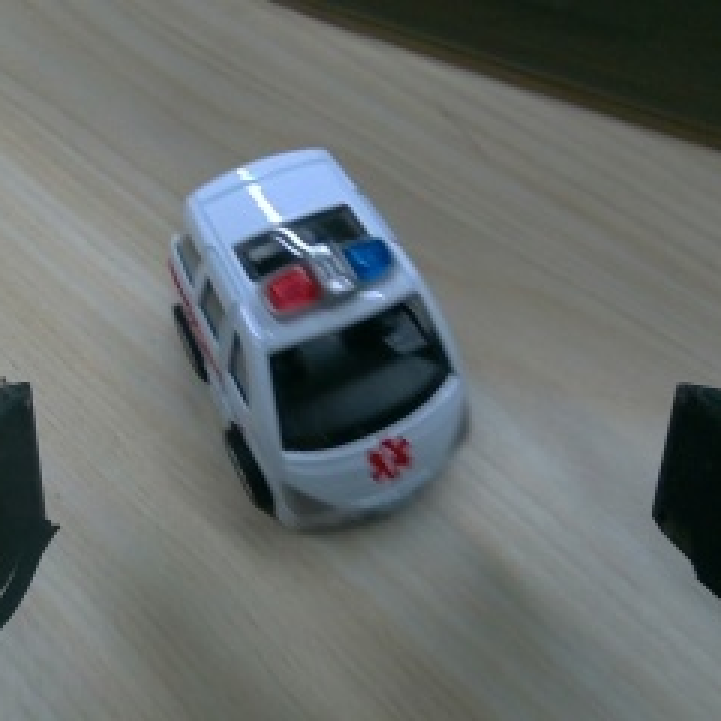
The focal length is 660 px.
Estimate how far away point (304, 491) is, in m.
0.109
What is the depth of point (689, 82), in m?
0.177
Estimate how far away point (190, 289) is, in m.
0.117
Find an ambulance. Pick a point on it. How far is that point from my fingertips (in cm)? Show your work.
Where the fingertips would meet: pixel (341, 398), depth ≈ 11.2 cm
Ambulance: pixel (316, 328), depth ≈ 10.1 cm
Ahead = object depth - fingertip depth = 10.1 - 11.2 = -1.1 cm
Right of the fingertips ≈ -0.5 cm
Down from the fingertips ≈ -1.1 cm
Straight-line distance = √(ahead² + right² + down²) = √((-1.1)² + (-0.5)² + (-1.1)²) = 1.6 cm
